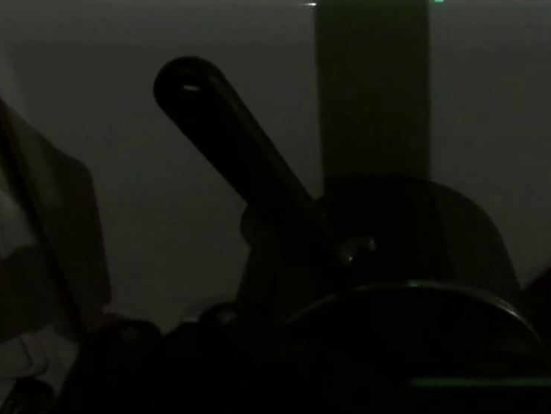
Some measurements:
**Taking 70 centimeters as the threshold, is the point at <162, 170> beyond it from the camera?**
no

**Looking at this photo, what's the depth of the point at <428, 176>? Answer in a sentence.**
It's 39.9 centimeters away.

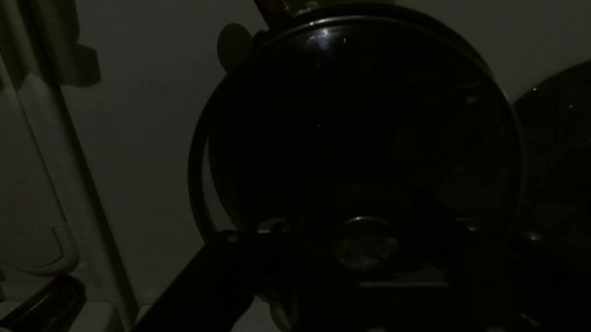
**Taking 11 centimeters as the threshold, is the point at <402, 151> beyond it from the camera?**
yes

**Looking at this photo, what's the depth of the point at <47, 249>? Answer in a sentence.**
It's 40.0 centimeters away.

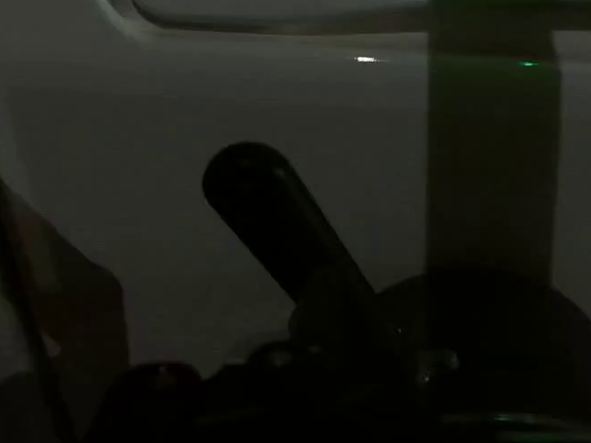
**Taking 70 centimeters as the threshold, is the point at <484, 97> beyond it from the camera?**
no

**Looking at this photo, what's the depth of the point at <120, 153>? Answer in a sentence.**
It's 37.8 centimeters away.

